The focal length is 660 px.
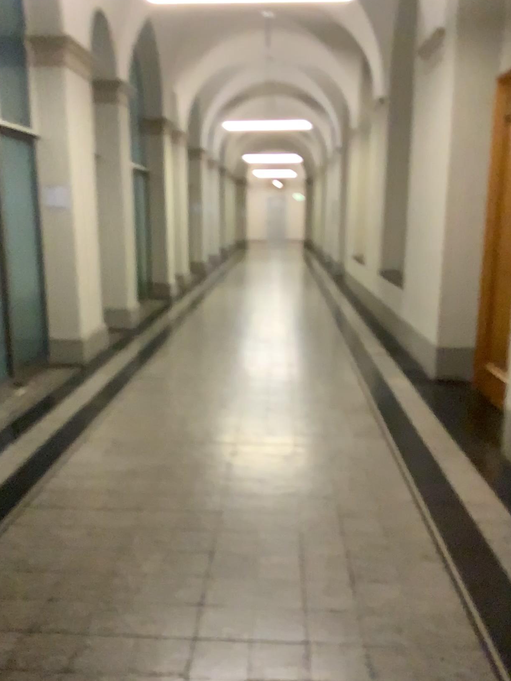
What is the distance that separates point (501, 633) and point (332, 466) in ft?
5.25

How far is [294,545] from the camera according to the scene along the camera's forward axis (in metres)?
2.98

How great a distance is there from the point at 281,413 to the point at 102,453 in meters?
1.38

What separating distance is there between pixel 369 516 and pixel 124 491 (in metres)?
1.29

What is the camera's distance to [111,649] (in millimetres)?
2268

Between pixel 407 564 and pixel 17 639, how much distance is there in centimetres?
159

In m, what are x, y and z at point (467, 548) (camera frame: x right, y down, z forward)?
(0.95, 0.94, 3.00)

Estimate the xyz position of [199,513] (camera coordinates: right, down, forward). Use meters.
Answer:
(-0.28, 0.86, 3.28)

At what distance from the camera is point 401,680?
214cm

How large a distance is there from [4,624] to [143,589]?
0.53 meters

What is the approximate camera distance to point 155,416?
4.72 meters

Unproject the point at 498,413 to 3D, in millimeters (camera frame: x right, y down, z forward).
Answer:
(1685, 506, 4650)

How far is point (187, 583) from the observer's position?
267 cm

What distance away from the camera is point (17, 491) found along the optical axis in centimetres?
351

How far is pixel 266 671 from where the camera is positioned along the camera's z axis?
216 cm

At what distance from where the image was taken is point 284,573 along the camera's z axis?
2.75 metres

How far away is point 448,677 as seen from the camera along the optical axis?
2163 millimetres
